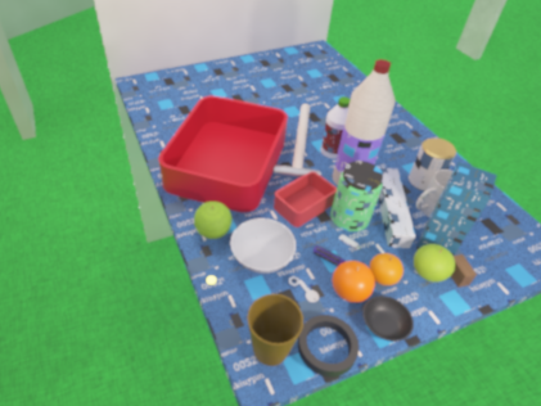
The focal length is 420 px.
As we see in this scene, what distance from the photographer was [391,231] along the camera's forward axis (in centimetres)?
91.5

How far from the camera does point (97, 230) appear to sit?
6.446 ft

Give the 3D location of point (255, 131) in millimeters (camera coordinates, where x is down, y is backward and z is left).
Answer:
(-198, -1170, 44)

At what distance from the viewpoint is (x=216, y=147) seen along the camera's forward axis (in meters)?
1.113

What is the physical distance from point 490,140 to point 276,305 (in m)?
2.402

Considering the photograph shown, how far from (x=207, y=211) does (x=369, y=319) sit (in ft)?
1.219

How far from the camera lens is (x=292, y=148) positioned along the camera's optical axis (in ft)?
3.725

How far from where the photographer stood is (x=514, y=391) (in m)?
1.624

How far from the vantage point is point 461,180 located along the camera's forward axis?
2.605ft

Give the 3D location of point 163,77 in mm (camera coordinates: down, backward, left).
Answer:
(-407, -1340, 346)

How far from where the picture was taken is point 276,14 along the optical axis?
1427 mm

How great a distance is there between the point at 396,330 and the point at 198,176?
0.496 metres

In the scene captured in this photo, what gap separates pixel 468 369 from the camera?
166.4 centimetres

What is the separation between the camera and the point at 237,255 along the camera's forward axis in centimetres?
85.3

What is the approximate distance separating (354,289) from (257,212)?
29.1 cm

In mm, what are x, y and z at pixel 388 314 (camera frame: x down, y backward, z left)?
(206, -815, -217)

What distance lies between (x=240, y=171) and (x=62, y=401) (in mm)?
1086
